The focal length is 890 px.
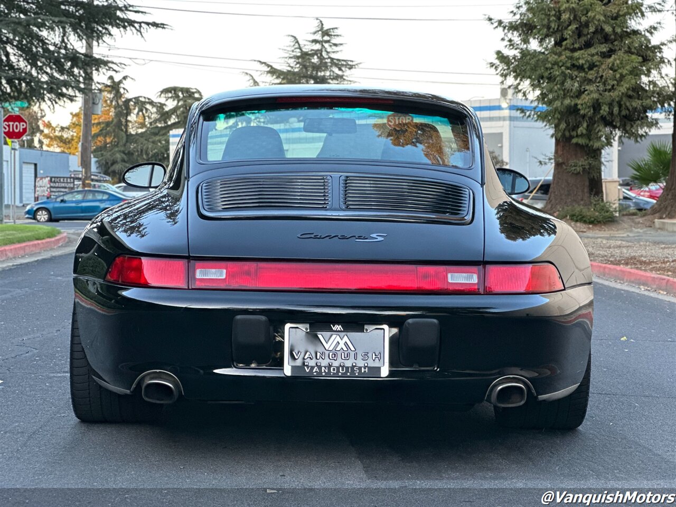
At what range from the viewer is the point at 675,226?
19.5m

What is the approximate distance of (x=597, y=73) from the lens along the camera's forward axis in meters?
20.8

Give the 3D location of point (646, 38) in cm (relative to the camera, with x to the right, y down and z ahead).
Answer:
(721, -503, 2094)

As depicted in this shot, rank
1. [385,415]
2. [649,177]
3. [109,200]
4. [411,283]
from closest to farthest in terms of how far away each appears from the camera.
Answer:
1. [411,283]
2. [385,415]
3. [649,177]
4. [109,200]

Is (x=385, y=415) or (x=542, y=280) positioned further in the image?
(x=385, y=415)

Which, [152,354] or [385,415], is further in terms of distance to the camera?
[385,415]

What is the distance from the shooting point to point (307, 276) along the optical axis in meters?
3.21

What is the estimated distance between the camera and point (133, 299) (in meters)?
3.24

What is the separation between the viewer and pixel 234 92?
4273mm

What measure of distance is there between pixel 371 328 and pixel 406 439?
0.90m

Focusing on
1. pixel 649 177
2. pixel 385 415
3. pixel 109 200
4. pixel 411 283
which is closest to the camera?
pixel 411 283

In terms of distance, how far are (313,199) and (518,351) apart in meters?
0.97

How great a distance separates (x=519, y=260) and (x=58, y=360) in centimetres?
344

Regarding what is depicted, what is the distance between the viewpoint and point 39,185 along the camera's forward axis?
126ft

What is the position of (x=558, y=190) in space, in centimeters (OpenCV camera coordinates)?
(541, -155, 2194)

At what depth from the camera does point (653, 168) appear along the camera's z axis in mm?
21344

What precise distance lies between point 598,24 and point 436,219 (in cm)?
1873

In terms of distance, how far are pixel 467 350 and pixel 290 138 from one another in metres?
1.34

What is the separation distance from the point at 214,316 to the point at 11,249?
1222 centimetres

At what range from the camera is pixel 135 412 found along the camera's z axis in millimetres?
3965

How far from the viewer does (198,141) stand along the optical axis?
3.99 m

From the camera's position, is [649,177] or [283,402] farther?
[649,177]

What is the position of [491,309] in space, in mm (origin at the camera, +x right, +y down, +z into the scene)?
(552, 202, 3217)
